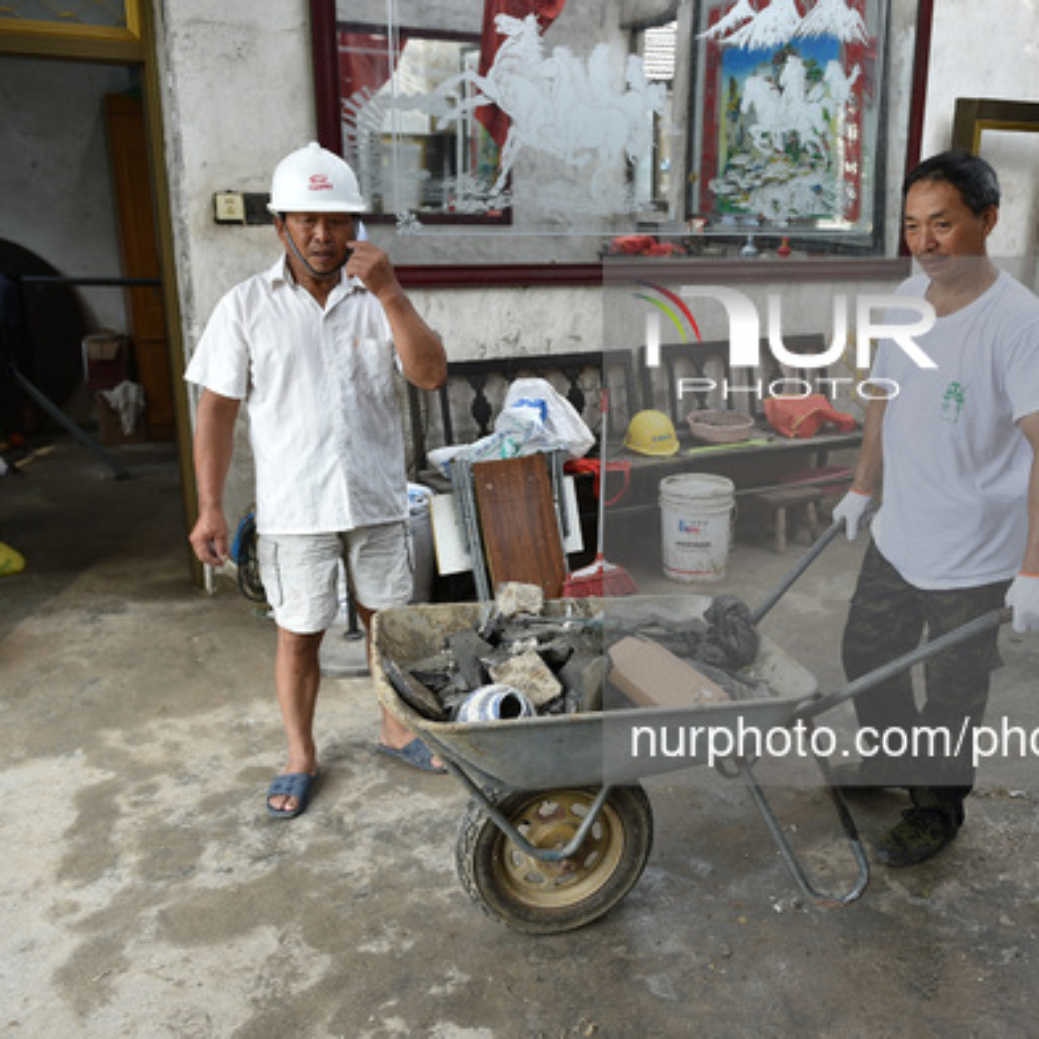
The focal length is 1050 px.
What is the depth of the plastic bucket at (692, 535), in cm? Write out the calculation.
Endpoints: (696, 472), (696, 584)
True size ≈ 28.8 cm
Size in the image = 584 − 472 = 112 px
Depth = focal length × true size / size in the image = 1050 × 28.8 / 112 = 270.0 cm
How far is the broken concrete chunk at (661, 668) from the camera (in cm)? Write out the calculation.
Endpoints: (618, 640), (717, 704)
True size ≈ 27.3 cm
Size in the image = √((717 − 618)² + (704 − 640)²) = 118 px
Depth = focal length × true size / size in the image = 1050 × 27.3 / 118 = 242.9 cm
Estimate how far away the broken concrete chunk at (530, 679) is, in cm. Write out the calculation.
Endpoints: (508, 656), (546, 706)
True size ≈ 15.2 cm
Size in the image = √((546 − 508)² + (706 − 656)²) = 63 px
Depth = focal length × true size / size in the image = 1050 × 15.2 / 63 = 253.3 cm
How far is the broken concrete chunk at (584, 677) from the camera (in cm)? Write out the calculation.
Endpoints: (584, 650), (584, 712)
True size ≈ 15.2 cm
Size in the image = 712 − 650 = 62 px
Depth = focal length × true size / size in the image = 1050 × 15.2 / 62 = 257.4 cm
